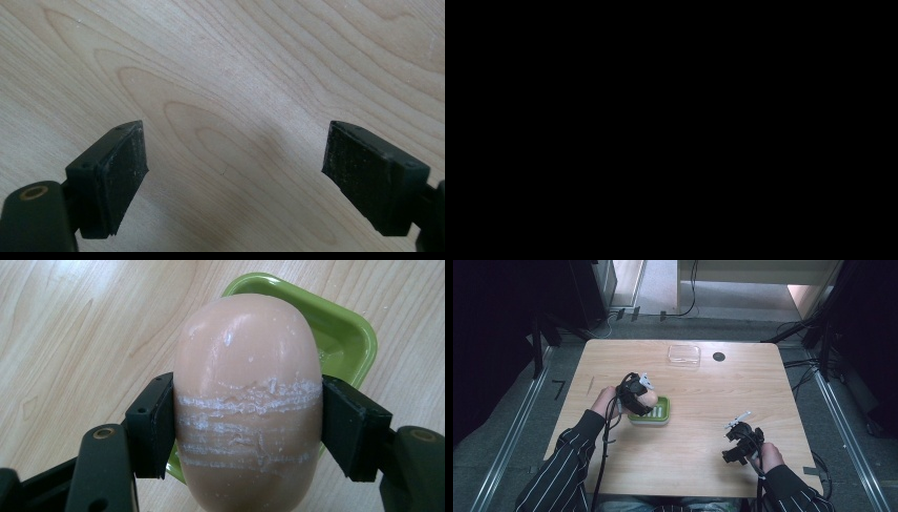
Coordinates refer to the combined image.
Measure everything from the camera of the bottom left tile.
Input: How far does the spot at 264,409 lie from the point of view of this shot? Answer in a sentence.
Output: It's about 6.9 cm away.
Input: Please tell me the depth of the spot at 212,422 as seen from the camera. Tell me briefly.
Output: Depth: 7.1 cm.
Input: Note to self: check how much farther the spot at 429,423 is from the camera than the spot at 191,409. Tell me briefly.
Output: By about 7.1 cm.
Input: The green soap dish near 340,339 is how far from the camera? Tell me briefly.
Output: Somewhere near 13.7 cm.
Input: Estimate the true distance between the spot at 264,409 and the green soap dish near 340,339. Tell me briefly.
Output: About 9.6 cm apart.
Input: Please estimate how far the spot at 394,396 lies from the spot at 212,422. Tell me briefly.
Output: Around 14.0 cm.
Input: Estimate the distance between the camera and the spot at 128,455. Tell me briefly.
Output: Somewhere near 6.0 cm.
